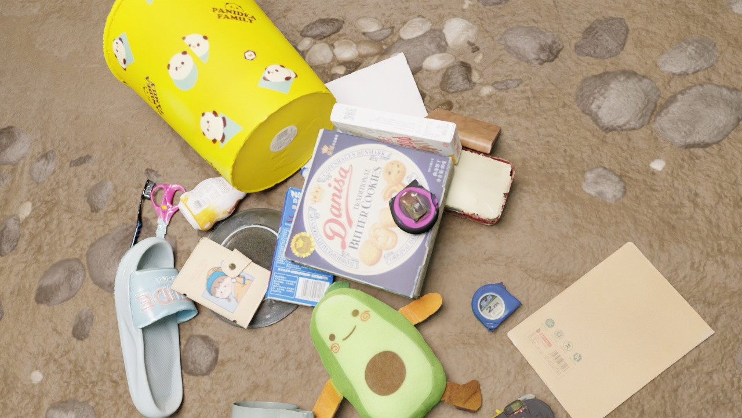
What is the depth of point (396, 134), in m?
0.67
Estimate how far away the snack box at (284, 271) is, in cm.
74.3
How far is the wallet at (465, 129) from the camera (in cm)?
74.2
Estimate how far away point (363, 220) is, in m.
0.66
